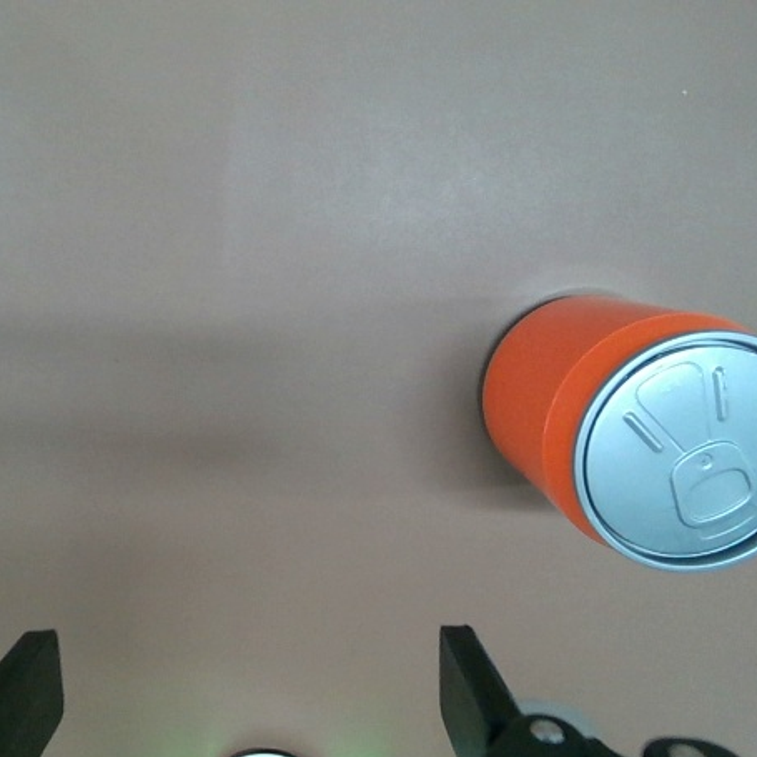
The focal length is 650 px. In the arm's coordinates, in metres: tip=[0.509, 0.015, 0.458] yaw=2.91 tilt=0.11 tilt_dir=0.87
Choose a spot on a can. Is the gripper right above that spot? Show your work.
Can: at (664, 425)
Spot straight below the gripper: (302, 359)
Gap right in the picture ≈ 0.240 m
Gap up in the picture ≈ -0.013 m
Picture right, in the arm's axes = (cos(yaw), sin(yaw)) = (cos(2.91), sin(2.91)) = (-0.973, 0.230)
Picture up, in the arm's axes = (-sin(yaw), cos(yaw)) = (-0.230, -0.973)
Move = gap right × picture right + gap up × picture up = 0.240 × (-0.973, 0.230) + (-0.013) × (-0.230, -0.973) = (-0.231, 0.068) m
Goal = tip + move = (0.509, 0.015) + (-0.231, 0.068) = (0.278, 0.083) m
Distance to move = √((-0.231)² + 0.068²) = 0.241 m
Lined up (within 0.02 m)? 0.241 ≥ 0.02, so no
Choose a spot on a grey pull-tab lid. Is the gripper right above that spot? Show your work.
Grey pull-tab lid: at (701, 440)
Spot straight below the gripper: (302, 359)
Gap right in the picture ≈ 0.265 m
Gap up in the picture ≈ -0.024 m
Picture right, in the arm's axes = (cos(yaw), sin(yaw)) = (cos(2.91), sin(2.91)) = (-0.973, 0.230)
Picture up, in the arm's axes = (-sin(yaw), cos(yaw)) = (-0.230, -0.973)
Move = gap right × picture right + gap up × picture up = 0.265 × (-0.973, 0.230) + (-0.024) × (-0.230, -0.973) = (-0.252, 0.084) m
Goal = tip + move = (0.509, 0.015) + (-0.252, 0.084) = (0.257, 0.099) m
Distance to move = √((-0.252)² + 0.084²) = 0.266 m
Lined up (within 0.02 m)? 0.266 ≥ 0.02, so no
